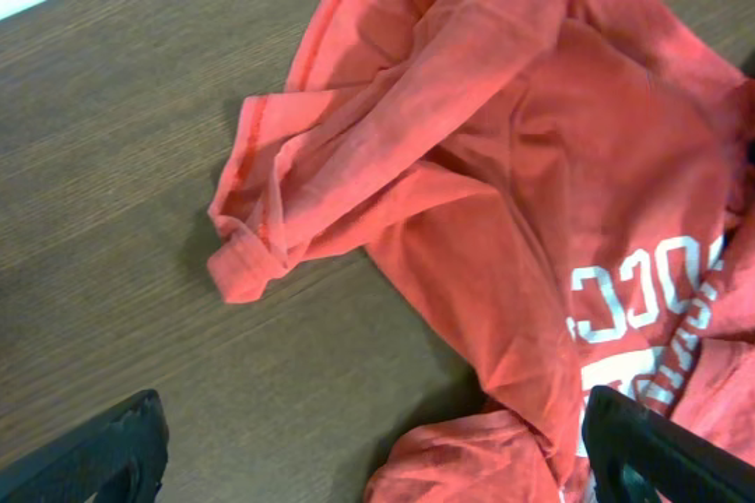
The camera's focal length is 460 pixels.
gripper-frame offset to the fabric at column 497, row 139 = Right: 7cm, then up: 1cm, then forward: 22cm.
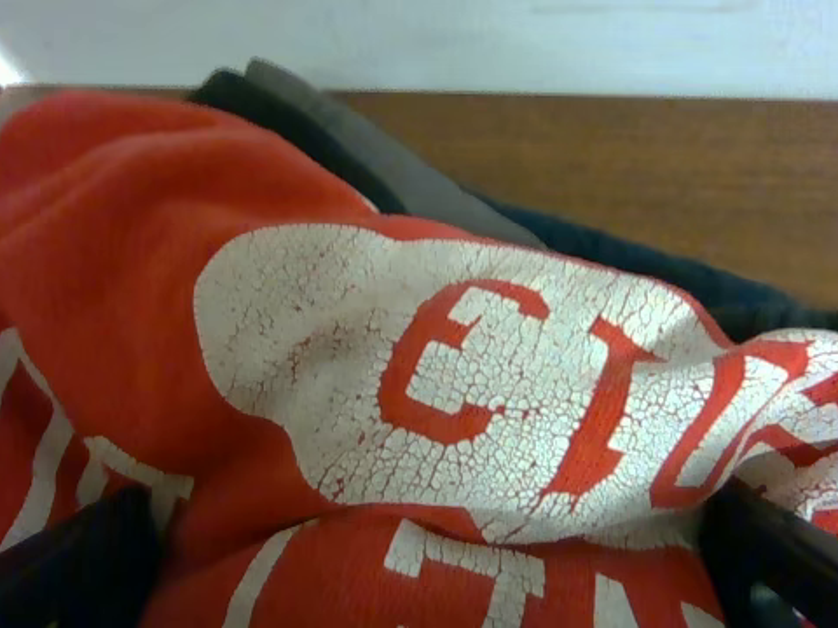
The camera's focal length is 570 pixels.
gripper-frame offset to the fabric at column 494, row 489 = Right: 1cm, then up: 2cm, then back: 2cm.
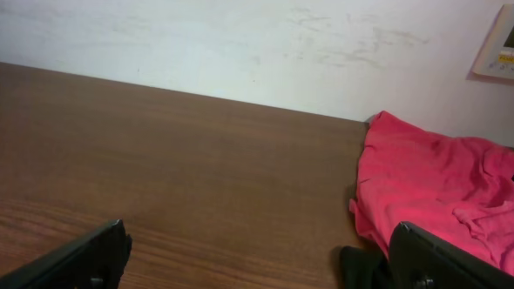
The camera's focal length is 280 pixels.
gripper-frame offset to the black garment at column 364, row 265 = Right: 10cm, then down: 16cm, then forward: 12cm.
